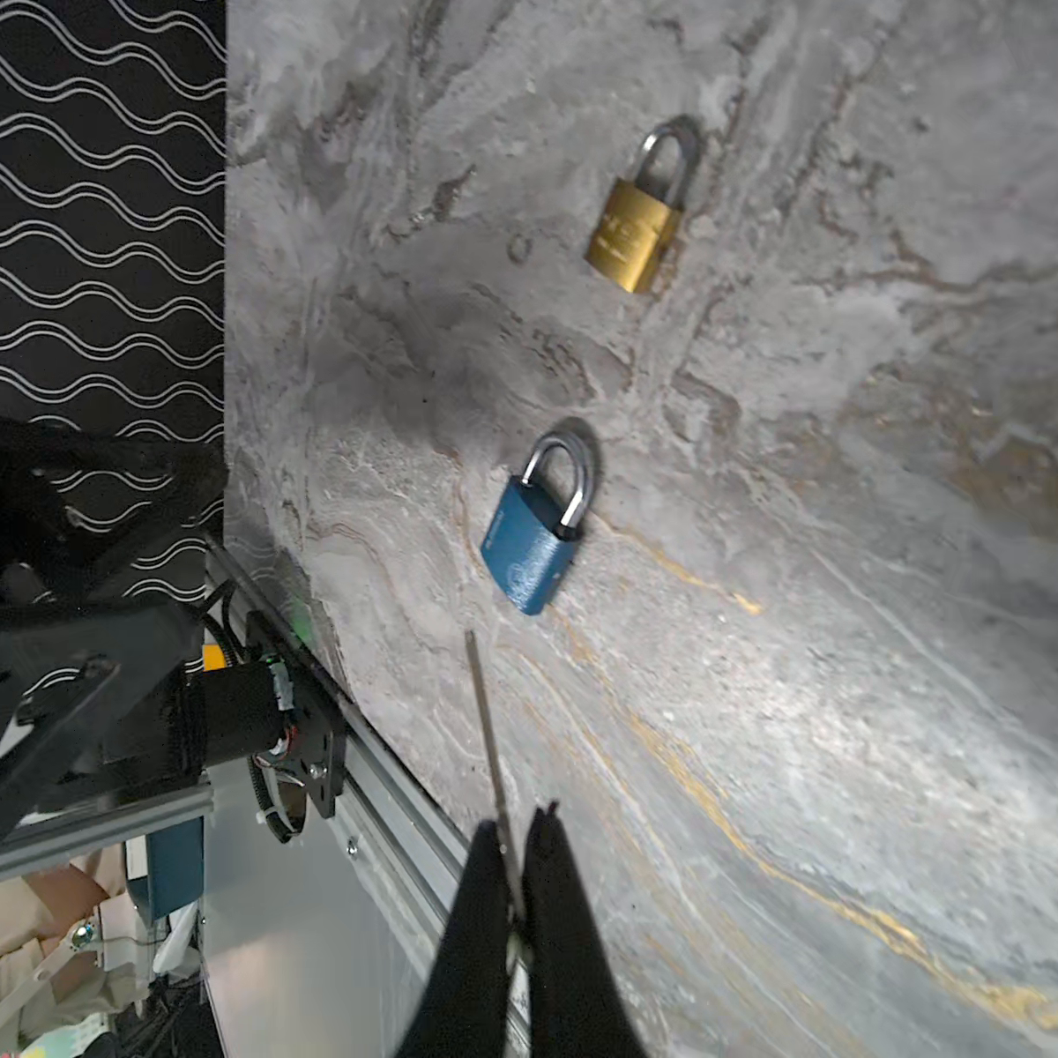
For a loop over y counting down from height-1 in top-left-origin pixel coordinates, which is reached first, the blue padlock or the brass lock?
Answer: The blue padlock
If this photo were turned upside down, which would then appear lower in it: the blue padlock or the brass lock?
Answer: The brass lock
